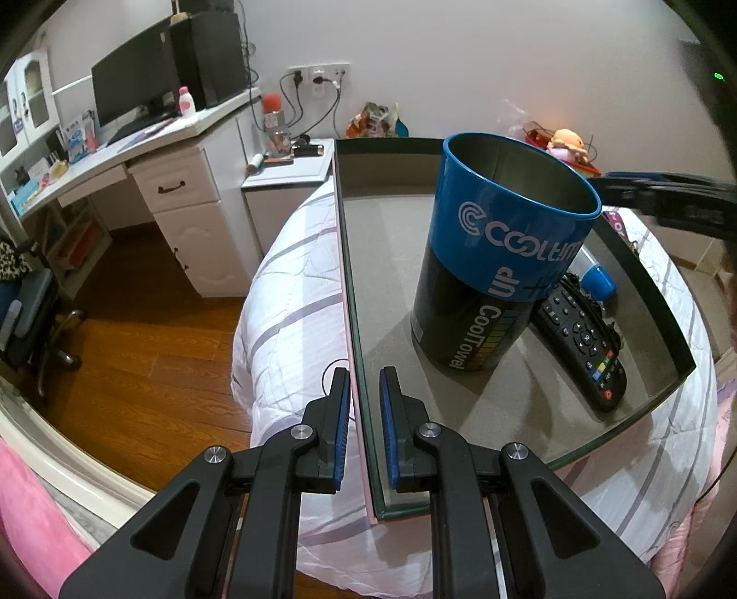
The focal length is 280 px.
Question: Distance from the surface at <312, 326> to the surface at <581, 292> (centimeters)? Roughly is fine.
Answer: about 20 cm

Question: What's the depth of the surface at <581, 292> in this frame (centimeters)? Roughly is fine.
Answer: about 17 cm

Question: Say the depth of the surface at <396, 184>. Measure in centimeters. Roughly is fine.
Answer: about 27 cm

Question: More than 25 cm between the camera and the surface at <534, 423>? Answer yes or no.
Answer: no

Question: How far away from the viewer does the surface at <312, 326> sit (centimeters)? Roughly is fine.
Answer: about 17 cm

Question: camera to the surface at <434, 234> distance pls
Measure in centimeters. Roughly is fine.
Answer: about 11 cm

Question: Guess how far the surface at <146, 131> is from the lens. Measure in centimeters. Roughly is fine.
Answer: about 62 cm

